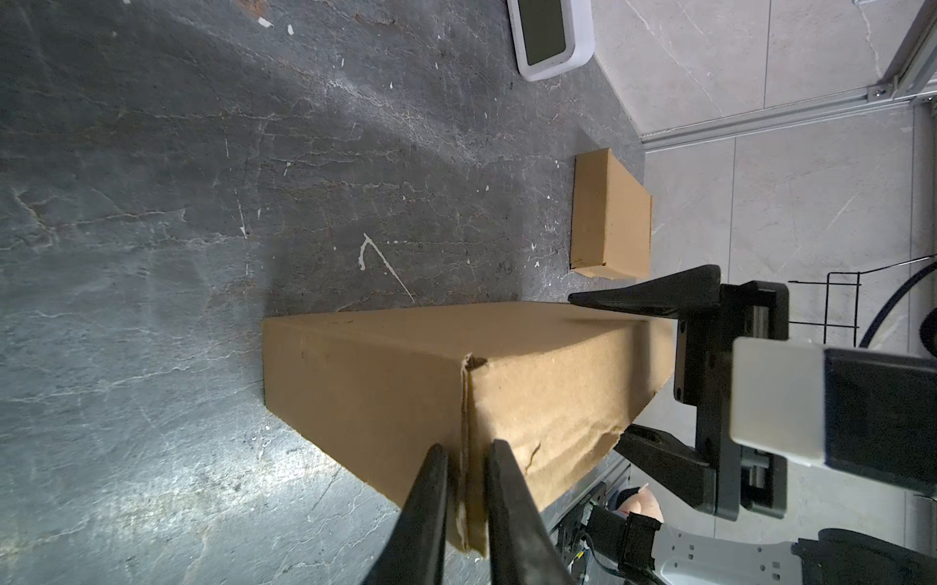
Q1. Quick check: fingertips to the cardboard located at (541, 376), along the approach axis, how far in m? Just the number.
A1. 0.026

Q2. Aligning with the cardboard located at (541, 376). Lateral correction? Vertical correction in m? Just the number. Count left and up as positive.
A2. [-0.027, +0.008]

